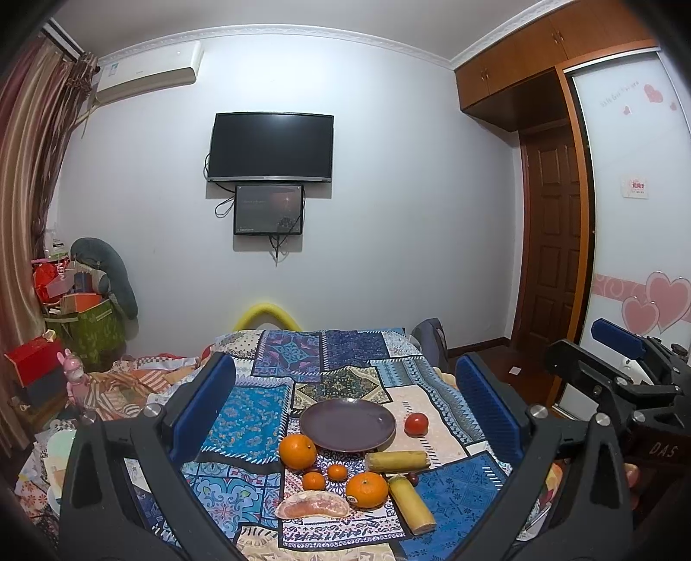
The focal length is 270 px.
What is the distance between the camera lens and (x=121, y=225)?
1199 mm

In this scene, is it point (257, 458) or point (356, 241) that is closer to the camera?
point (257, 458)

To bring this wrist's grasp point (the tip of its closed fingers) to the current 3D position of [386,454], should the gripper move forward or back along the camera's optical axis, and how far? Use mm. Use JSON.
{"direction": "forward", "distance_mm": 242}

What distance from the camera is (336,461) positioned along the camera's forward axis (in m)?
0.39

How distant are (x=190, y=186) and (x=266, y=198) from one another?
49.6 centimetres

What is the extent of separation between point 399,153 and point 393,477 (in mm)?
1760

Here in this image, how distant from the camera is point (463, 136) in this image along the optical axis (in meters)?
1.75

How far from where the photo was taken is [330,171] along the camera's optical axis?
57.89 inches

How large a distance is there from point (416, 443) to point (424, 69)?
7.686 ft

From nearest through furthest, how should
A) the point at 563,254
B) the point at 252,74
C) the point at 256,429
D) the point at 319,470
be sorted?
the point at 319,470 → the point at 256,429 → the point at 252,74 → the point at 563,254

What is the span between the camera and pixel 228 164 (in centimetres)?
129.7

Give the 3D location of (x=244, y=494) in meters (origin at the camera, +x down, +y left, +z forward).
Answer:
(0.327, 0.155, 0.279)

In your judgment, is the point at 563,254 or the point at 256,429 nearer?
the point at 256,429

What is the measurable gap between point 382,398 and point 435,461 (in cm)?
23.1

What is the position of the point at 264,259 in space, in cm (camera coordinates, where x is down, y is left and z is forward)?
(-11.1, 47.9, 150.8)

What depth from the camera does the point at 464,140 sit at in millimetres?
1756

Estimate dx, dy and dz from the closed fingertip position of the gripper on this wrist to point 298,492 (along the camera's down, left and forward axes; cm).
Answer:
(30.1, 7.6, 18.0)

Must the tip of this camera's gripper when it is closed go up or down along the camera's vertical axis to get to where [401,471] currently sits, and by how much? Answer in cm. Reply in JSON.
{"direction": "down", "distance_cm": 29.8}

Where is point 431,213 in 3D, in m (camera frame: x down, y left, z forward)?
(-0.453, -0.593, 1.760)

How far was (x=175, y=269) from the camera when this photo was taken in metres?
1.36

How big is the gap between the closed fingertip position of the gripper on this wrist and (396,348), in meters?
0.75

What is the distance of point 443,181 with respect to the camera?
1.75m

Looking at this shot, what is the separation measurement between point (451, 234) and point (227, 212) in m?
1.52

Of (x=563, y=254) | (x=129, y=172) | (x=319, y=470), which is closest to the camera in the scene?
(x=319, y=470)

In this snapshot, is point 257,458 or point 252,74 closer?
point 257,458

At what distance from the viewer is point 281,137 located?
4.443ft

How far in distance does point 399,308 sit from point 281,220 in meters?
0.97
